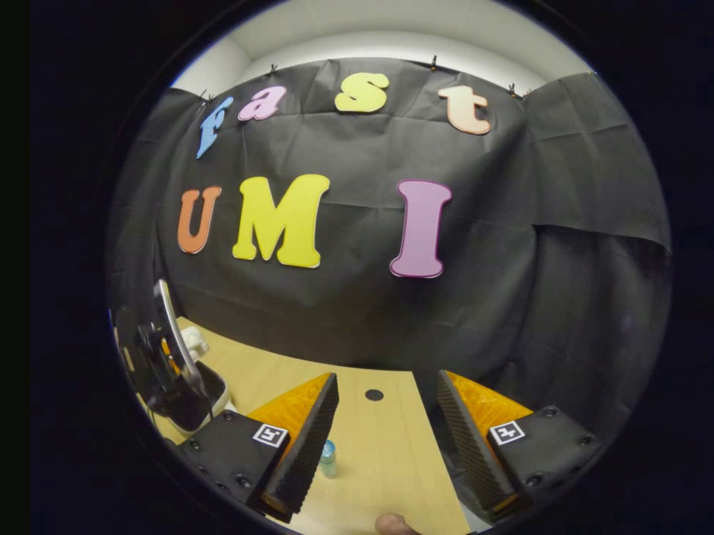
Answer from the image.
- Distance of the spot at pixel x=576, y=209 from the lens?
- approx. 523 mm
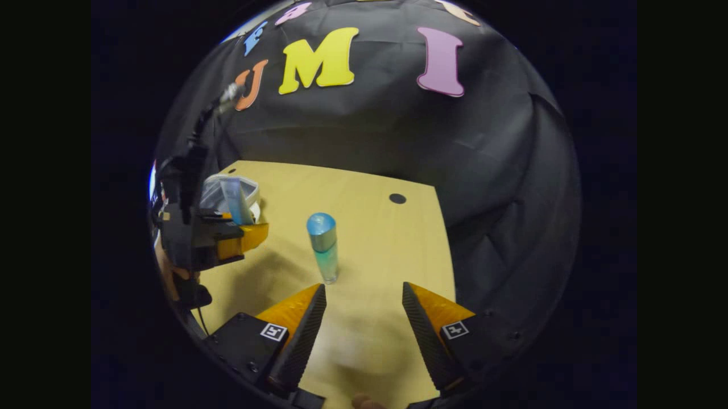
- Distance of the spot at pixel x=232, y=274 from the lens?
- approx. 339 mm
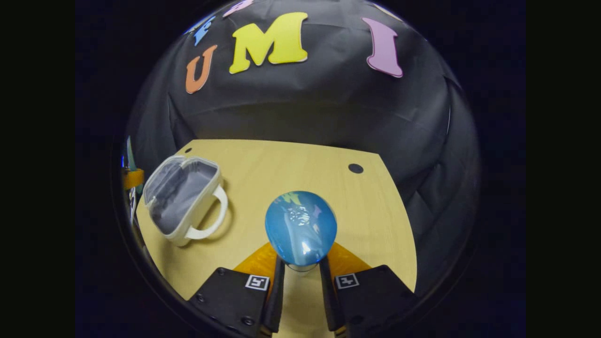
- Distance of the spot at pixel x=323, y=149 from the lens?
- approx. 623 mm
